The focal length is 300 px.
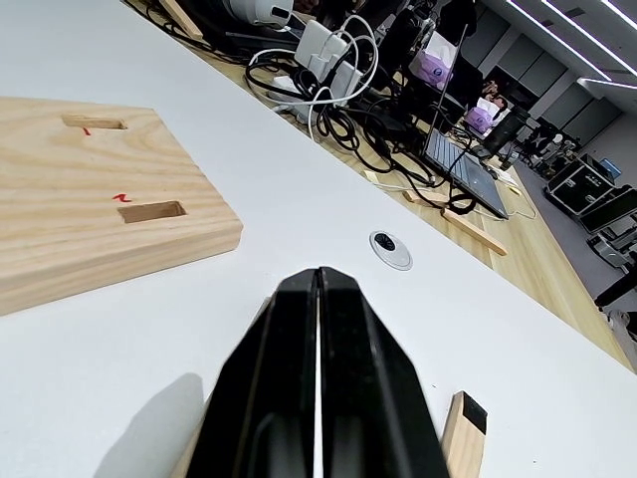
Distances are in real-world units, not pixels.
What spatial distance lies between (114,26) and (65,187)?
0.335 m

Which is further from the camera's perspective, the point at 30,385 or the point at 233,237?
the point at 233,237

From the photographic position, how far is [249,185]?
0.288 metres

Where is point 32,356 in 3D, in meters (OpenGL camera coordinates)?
(-0.127, -0.044, -0.132)

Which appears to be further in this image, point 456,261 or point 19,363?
point 456,261

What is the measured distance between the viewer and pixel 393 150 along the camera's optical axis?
0.601m

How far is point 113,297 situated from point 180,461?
0.298 ft

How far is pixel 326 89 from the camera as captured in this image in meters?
0.455

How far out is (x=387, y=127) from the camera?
0.619 metres

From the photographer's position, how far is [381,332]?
71 millimetres

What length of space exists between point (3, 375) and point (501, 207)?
0.813 metres

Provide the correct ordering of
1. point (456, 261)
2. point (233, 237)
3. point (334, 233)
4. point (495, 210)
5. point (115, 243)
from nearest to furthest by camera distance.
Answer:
point (115, 243)
point (233, 237)
point (334, 233)
point (456, 261)
point (495, 210)

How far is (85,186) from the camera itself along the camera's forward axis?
0.542 ft

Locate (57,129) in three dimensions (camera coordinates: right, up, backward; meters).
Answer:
(-0.158, 0.076, -0.181)

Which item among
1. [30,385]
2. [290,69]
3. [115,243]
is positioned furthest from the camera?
[290,69]

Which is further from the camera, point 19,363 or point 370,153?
point 370,153

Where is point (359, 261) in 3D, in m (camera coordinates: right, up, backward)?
(0.040, -0.005, -0.295)

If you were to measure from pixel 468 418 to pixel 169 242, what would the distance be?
0.237 metres

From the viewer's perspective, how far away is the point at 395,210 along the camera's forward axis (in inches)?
16.03

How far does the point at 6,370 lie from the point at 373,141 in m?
0.569

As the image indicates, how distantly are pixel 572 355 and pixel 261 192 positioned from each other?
0.440 meters

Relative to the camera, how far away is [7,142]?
158 millimetres

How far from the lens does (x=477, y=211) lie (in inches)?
24.11
